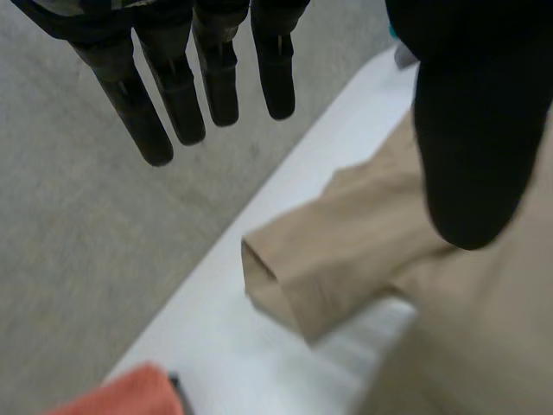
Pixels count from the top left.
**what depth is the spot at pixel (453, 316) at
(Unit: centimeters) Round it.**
24cm

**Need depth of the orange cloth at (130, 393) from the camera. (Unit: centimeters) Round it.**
36cm

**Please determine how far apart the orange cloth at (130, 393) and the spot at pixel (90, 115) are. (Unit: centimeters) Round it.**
50cm

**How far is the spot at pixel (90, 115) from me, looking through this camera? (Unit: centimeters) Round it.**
63cm

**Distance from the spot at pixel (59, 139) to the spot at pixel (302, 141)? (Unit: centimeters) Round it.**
51cm

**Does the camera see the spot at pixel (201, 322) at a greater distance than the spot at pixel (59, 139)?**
no

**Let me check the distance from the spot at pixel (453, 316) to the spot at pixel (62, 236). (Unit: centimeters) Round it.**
63cm

